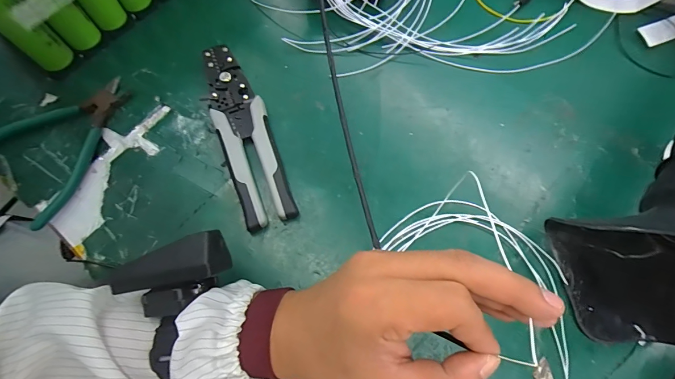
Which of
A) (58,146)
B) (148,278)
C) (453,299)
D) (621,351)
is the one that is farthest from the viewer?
(58,146)

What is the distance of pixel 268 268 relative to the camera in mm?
300

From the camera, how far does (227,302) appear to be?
0.220 meters

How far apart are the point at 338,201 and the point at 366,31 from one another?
194 mm

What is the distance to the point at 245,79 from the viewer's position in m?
0.351

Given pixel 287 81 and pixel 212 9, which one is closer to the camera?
pixel 287 81

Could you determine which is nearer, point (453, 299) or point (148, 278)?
point (453, 299)

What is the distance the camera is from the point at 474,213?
0.321 meters

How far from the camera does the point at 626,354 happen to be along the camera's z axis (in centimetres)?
28.5

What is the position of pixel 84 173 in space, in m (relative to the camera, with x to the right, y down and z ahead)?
(-0.239, -0.015, 0.328)

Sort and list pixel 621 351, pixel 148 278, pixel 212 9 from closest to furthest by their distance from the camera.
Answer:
pixel 148 278 → pixel 621 351 → pixel 212 9

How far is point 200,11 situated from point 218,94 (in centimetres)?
13.0

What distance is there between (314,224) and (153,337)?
0.492ft

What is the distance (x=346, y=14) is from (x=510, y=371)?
372 millimetres

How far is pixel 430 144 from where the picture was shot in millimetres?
345

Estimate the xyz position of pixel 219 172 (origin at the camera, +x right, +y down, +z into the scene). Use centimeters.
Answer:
(-11.2, -1.6, 33.1)

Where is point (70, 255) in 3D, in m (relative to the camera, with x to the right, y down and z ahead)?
(-0.230, 0.056, 0.299)

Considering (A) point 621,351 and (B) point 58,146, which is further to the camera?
(B) point 58,146

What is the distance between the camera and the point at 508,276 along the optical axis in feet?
0.544

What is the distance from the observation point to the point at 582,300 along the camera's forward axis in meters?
0.293

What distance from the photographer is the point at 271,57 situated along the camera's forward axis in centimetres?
36.7

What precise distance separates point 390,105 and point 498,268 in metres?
0.225

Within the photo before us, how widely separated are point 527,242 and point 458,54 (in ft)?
0.682
